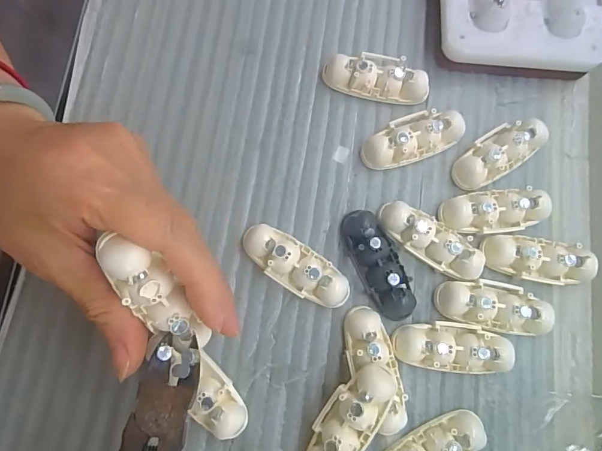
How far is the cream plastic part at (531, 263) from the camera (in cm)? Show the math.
Endpoints: (479, 248), (598, 266)
Physical size ≈ 6.6 cm
Apparent size = √((598 - 479)² + (266 - 248)²) = 120 px
Focal length ≈ 420 px
Distance from the camera = focal length × physical size / apparent size = 420 × 6.6 / 120 = 23.1 cm
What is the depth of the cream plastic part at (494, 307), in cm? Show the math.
Endpoints: (433, 293), (555, 320)
Physical size ≈ 6.7 cm
Apparent size = √((555 - 433)² + (320 - 293)²) = 125 px
Distance from the camera = focal length × physical size / apparent size = 420 × 6.7 / 125 = 22.5 cm
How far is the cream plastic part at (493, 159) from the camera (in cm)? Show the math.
Endpoints: (453, 182), (544, 124)
Physical size ≈ 6.3 cm
Apparent size = √((544 - 453)² + (182 - 124)²) = 108 px
Distance from the camera = focal length × physical size / apparent size = 420 × 6.3 / 108 = 24.5 cm
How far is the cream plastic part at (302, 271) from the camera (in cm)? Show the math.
Endpoints: (245, 232), (346, 301)
Physical size ≈ 6.6 cm
Apparent size = √((346 - 245)² + (301 - 232)²) = 122 px
Distance from the camera = focal length × physical size / apparent size = 420 × 6.6 / 122 = 22.7 cm
